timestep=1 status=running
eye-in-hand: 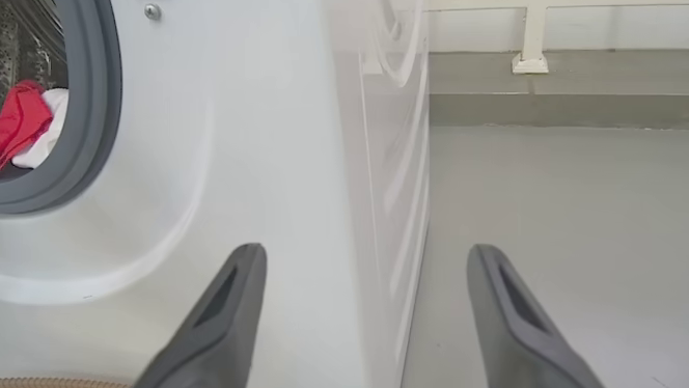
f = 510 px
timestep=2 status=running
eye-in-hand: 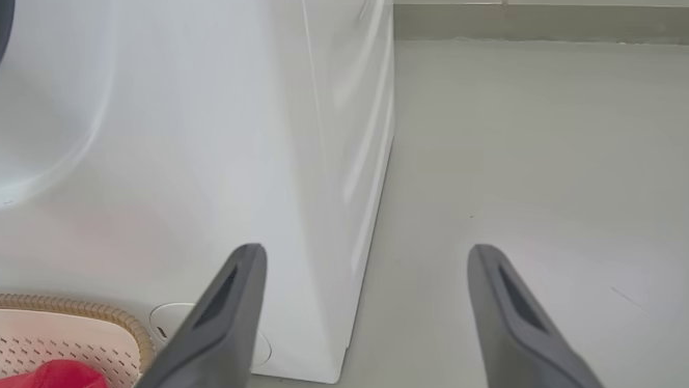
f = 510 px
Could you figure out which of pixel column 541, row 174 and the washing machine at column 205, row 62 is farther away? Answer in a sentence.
Between the washing machine at column 205, row 62 and pixel column 541, row 174, the one that lies farther from the camera is pixel column 541, row 174.
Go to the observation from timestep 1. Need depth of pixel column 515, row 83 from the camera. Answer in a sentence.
Seen from the camera, pixel column 515, row 83 lies at a depth of 109.2 cm.
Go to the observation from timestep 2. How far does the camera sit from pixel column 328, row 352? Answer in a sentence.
Measured from the camera, pixel column 328, row 352 is 43.2 cm away.
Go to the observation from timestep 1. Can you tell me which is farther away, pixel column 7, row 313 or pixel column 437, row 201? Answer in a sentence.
Between pixel column 437, row 201 and pixel column 7, row 313, the one that lies farther from the camera is pixel column 437, row 201.
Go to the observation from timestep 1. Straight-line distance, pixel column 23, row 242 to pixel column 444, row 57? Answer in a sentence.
The actual distance between pixel column 23, row 242 and pixel column 444, row 57 is close to 105.1 cm.
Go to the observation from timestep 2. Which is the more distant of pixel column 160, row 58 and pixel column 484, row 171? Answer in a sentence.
Ranking pixel column 160, row 58 and pixel column 484, row 171 by depth, the farther comes out as pixel column 484, row 171.
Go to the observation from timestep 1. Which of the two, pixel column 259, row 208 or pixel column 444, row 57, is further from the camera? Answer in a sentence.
Between pixel column 259, row 208 and pixel column 444, row 57, the more distant from the lens is pixel column 444, row 57.
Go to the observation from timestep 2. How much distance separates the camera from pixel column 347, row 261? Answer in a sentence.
The distance from the camera to pixel column 347, row 261 is 46.8 cm.
